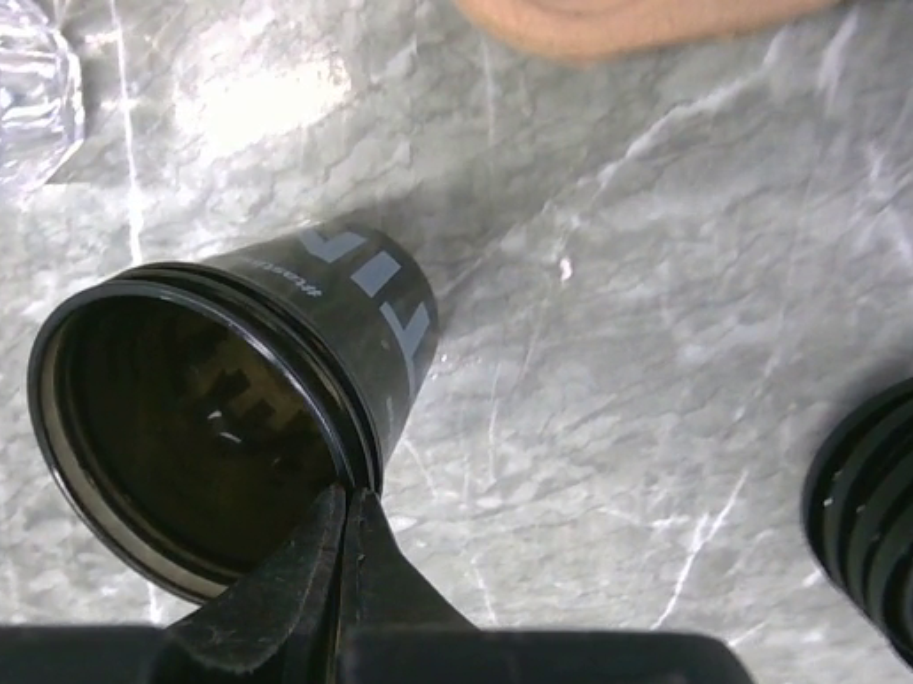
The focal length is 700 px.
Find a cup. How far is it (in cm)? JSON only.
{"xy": [204, 394], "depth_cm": 20.1}
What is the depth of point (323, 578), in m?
0.095
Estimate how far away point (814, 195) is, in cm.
20.8
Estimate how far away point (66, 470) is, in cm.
17.6
